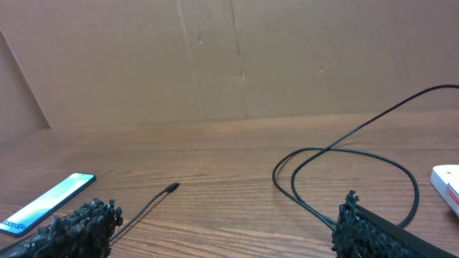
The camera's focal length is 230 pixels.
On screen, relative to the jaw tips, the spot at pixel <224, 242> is lower.
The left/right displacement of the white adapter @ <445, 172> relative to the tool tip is 29.2 centimeters to the right.
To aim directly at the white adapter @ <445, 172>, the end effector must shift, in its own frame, down.
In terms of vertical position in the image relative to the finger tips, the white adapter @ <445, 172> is further up.
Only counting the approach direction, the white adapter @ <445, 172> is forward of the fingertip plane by 18.8 centimeters.
